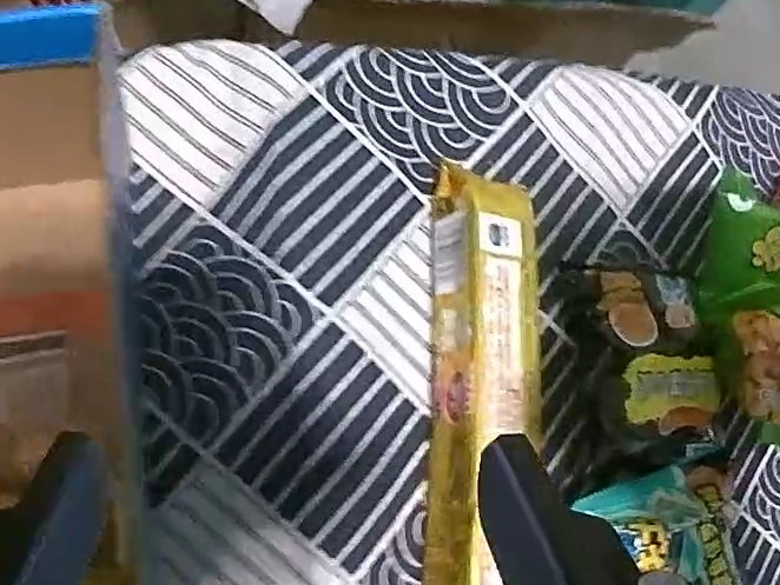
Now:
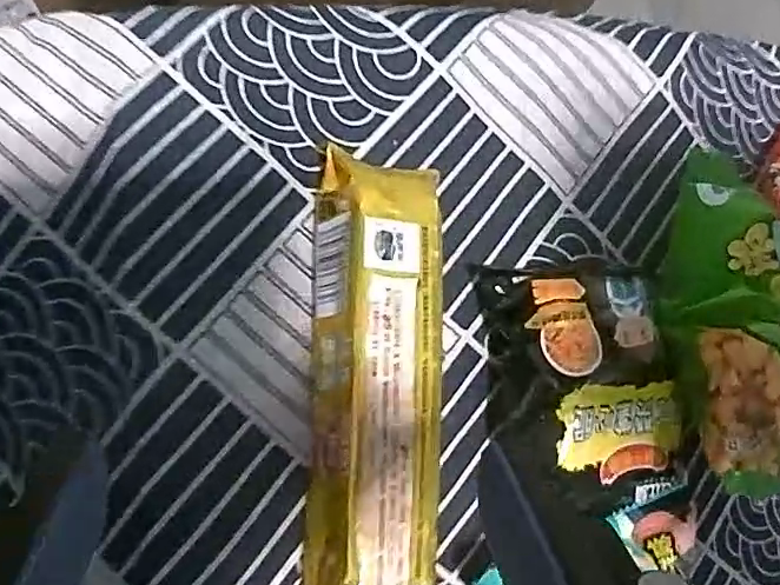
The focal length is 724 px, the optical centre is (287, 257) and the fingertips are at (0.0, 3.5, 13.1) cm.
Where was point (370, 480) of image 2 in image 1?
[489, 419]
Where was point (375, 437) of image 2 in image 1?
[493, 382]
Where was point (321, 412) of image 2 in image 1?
[443, 369]
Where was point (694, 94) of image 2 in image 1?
[720, 135]
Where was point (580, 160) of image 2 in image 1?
[631, 184]
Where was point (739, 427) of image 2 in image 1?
[769, 382]
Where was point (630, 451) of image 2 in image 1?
[681, 411]
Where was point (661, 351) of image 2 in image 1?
[701, 333]
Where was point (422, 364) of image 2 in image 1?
[526, 327]
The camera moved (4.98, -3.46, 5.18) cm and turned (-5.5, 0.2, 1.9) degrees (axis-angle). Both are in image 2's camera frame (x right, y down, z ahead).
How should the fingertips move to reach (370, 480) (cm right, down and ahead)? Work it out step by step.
Match in image 1: (489, 419)
Lens distortion: small
Corrected for the turn = (489, 419) rotated by (5.5, -0.2, -1.9) degrees = (487, 341)
Parallax in y = 341 - 480 = -139 px
Pixels from centre = 341 - 257 = 84 px
Depth = (focal length * move down - pixels from centre * move ahead) / parallax = (724 * (-3.46) - 84 * 5.18) / (-139) = (-2505.04 - 435.12) / (-139) = -2940.16 / (-139) = 21.2 cm
Right of the camera ≈ 2.5 cm
Down from the camera ≈ 6.8 cm
From the fingertips = (right, down, depth) - fingertips = (2.5, 6.8, 21.2) - (0.0, 3.5, 13.1) = (2.5, 3.3, 8.1) cm
If I closed now, would that point be between the fingertips? no
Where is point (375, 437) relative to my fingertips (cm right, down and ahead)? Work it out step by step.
Match in image 1: (493, 382)
Lens distortion: small
Corrected for the turn = (493, 382) rotated by (5.5, -0.2, -1.9) degrees = (491, 305)
Parallax in y = 305 - 437 = -132 px
Pixels from centre = 305 - 257 = 48 px
Depth = (focal length * move down - pixels from centre * move ahead) / parallax = (724 * (-3.46) - 48 * 5.18) / (-132) = (-2505.04 - 248.64) / (-132) = -2753.68 / (-132) = 20.9 cm
Right of the camera = (x - centre x) * depth / focal length = (375 - 287) * 20.9 / 724 = 2.5 cm
Down from the camera = (y - centre y) * depth / focal length = (437 - 257) * 20.9 / 724 = 5.2 cm
From the fingertips = (right, down, depth) - fingertips = (2.5, 5.2, 20.9) - (0.0, 3.5, 13.1) = (2.5, 1.7, 7.8) cm
If I closed now, would that point be between the fingertips? no
